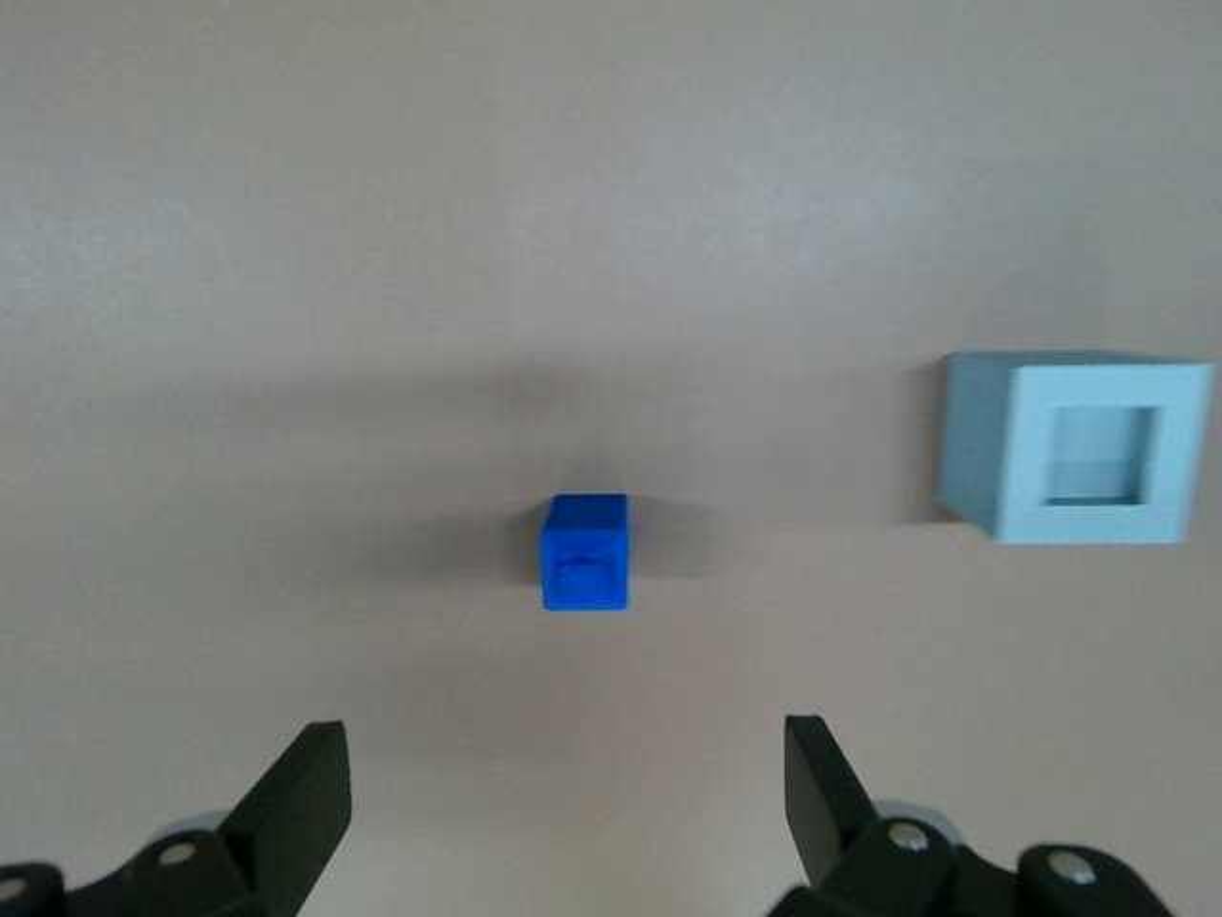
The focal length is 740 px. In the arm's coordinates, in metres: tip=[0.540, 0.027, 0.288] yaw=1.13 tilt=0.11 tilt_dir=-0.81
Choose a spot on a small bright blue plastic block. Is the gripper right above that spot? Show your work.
Small bright blue plastic block: at (583, 539)
Where the gripper would land: (624, 436)
Gap right in the picture ≈ -0.020 m
Gap up in the picture ≈ -0.042 m
Picture right, in the arm's axes = (cos(yaw), sin(yaw)) = (cos(1.13), sin(1.13)) = (0.427, 0.904)
Picture up, in the arm's axes = (-sin(yaw), cos(yaw)) = (-0.904, 0.427)
Move = gap right × picture right + gap up × picture up = -0.020 × (0.427, 0.904) + (-0.042) × (-0.904, 0.427) = (0.029, -0.036) m
Target = tip + move = (0.540, 0.027) + (0.029, -0.036) = (0.569, -0.009) m
Distance to move = √(0.029² + (-0.036)²) = 0.046 m
Lined up (within 0.02 m)? 0.046 ≥ 0.02, so no
